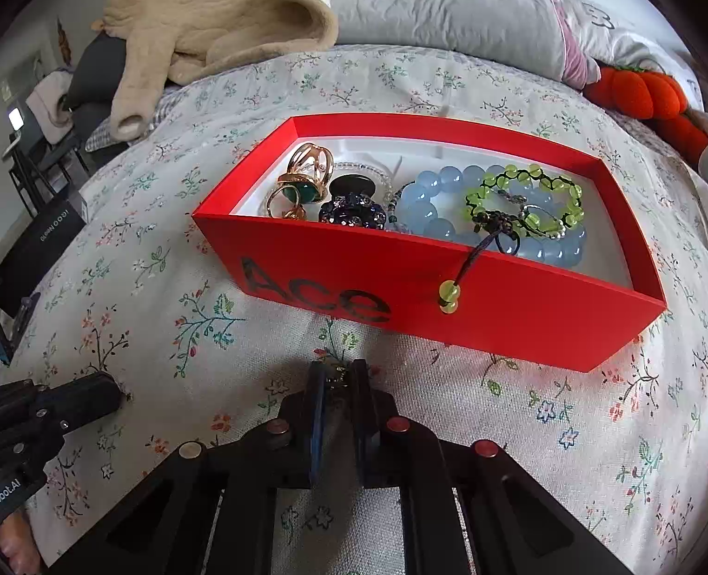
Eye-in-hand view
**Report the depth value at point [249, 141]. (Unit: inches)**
approx. 9.7 inches

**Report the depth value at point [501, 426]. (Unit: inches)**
approx. 3.5 inches

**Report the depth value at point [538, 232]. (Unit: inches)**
approx. 3.4 inches

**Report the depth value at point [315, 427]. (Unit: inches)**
approx. 3.0 inches

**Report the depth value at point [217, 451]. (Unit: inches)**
approx. 2.6 inches

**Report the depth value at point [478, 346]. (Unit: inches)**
approx. 4.2 inches

